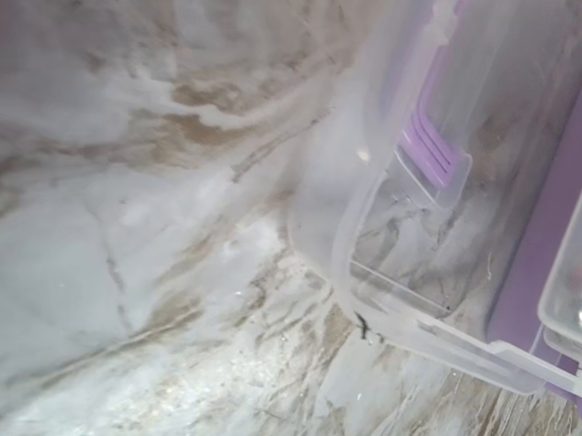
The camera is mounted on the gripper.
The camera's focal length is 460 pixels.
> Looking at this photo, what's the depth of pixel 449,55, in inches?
8.4 inches
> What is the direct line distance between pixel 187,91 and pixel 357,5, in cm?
7.7 centimeters
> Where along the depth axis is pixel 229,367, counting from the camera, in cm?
18.5 centimeters
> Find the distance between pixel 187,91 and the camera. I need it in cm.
15.7 centimeters
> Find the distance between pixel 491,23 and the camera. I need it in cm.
22.3 centimeters
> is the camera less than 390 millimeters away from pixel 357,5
yes
